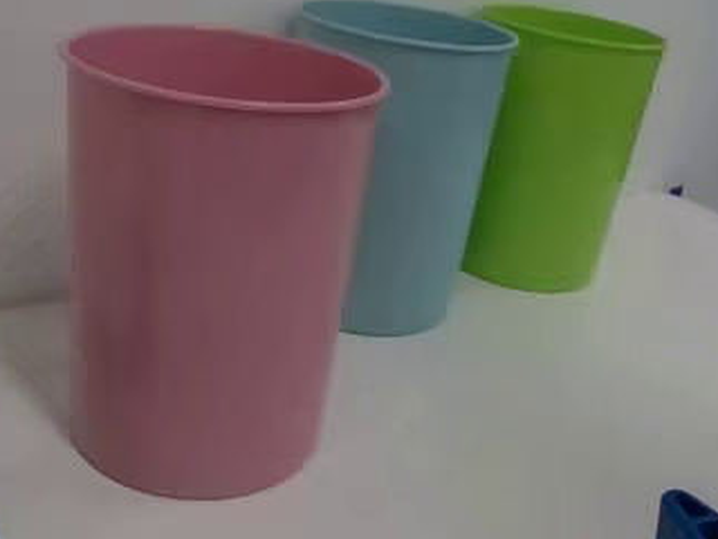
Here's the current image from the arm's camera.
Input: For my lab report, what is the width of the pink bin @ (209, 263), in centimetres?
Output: 14 cm.
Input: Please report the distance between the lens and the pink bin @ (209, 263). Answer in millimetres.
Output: 420 mm.
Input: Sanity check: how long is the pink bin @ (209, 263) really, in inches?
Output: 11 in.
